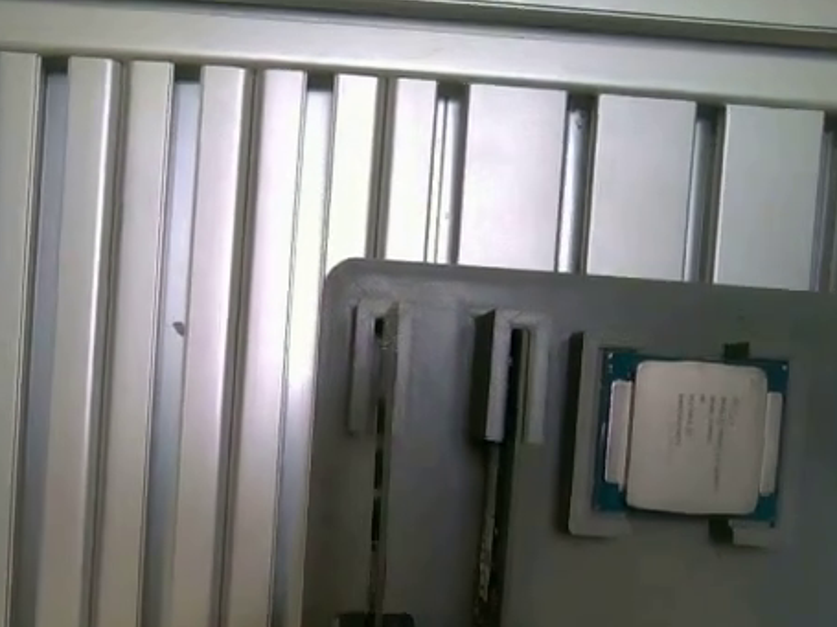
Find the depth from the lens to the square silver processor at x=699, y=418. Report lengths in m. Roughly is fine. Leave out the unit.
0.20

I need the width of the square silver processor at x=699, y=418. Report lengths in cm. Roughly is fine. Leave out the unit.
4

